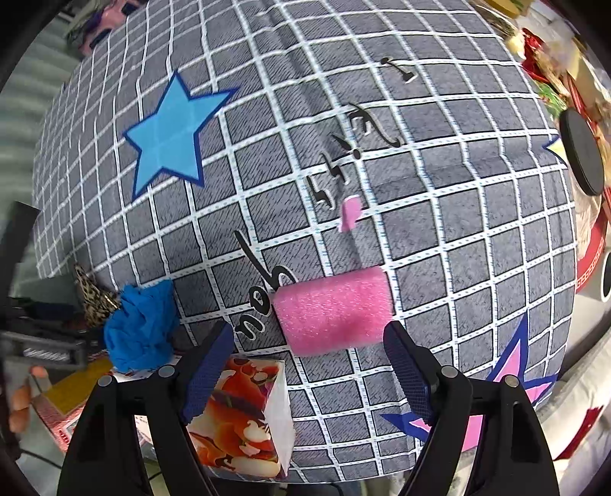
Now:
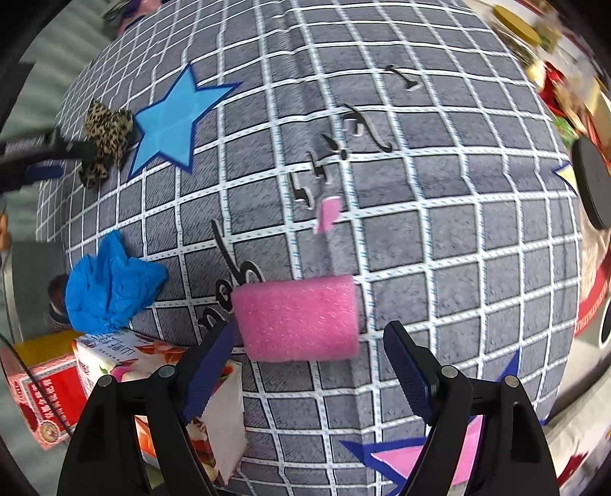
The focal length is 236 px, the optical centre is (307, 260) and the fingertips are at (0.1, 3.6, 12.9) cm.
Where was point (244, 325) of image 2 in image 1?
[286, 325]
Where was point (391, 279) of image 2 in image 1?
[412, 264]
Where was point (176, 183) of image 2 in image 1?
[189, 197]
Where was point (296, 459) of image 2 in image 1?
[343, 439]
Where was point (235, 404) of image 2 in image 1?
[283, 399]
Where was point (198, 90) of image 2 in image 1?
[192, 99]
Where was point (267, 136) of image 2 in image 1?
[278, 142]
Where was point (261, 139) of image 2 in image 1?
[272, 145]
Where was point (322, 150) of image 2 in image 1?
[335, 151]
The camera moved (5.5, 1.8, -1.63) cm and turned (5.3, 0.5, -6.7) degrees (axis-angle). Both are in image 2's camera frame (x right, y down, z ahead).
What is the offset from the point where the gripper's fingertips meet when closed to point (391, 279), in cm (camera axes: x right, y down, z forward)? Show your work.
In image 1: (412, 264)
Lens distortion: too large to triangulate
Estimated depth ~ 16.2 cm
Right of the camera ~ 6.1 cm
Down from the camera ~ 1.4 cm
From the fingertips = (right, down, depth) - fingertips = (6.1, 1.4, 16.2) - (0.1, 3.6, 12.9) = (6.0, -2.2, 3.3) cm
Between the fingers? no
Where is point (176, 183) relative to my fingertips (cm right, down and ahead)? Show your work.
In image 1: (189, 197)
Lens distortion: too large to triangulate
Estimated depth ~ 18.4 cm
Right of the camera ~ -12.0 cm
Down from the camera ~ -7.1 cm
From the fingertips = (right, down, depth) - fingertips = (-12.0, -7.1, 18.4) - (0.1, 3.6, 12.9) = (-12.1, -10.7, 5.5) cm
Between the fingers? no
